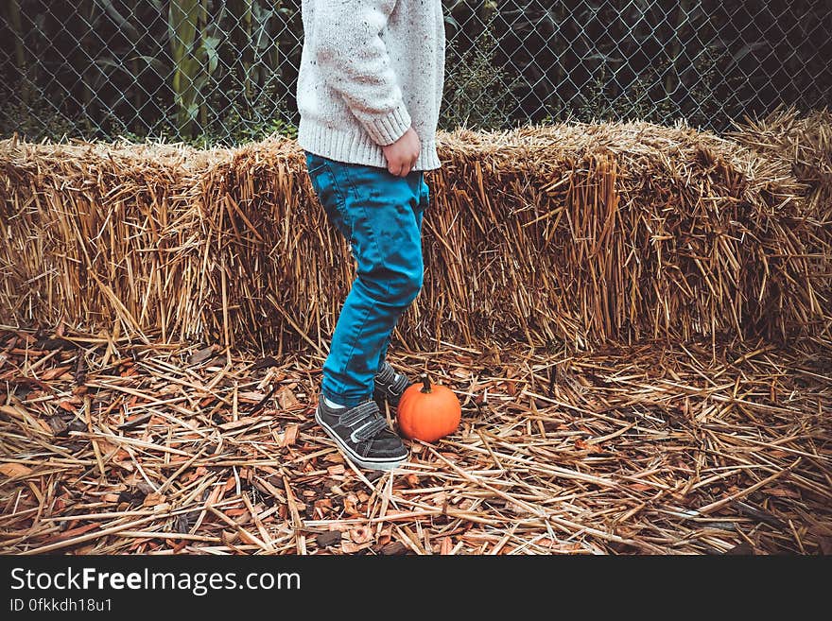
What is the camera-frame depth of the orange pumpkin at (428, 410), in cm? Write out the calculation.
Edges: (396, 410), (461, 410)
Actual size across the line of sight ≈ 17.8 cm
Size in the image = 461 - 396 = 65 px
Focal length ≈ 660 px
Depth = focal length * actual size / size in the image = 660 * 17.8 / 65 = 180.7 cm
